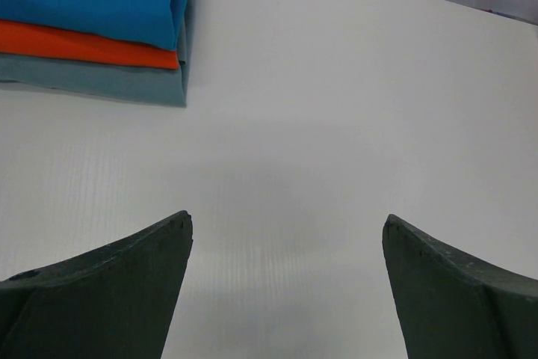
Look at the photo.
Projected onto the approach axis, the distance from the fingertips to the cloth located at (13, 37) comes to 17 centimetres.
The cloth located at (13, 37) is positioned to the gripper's left.
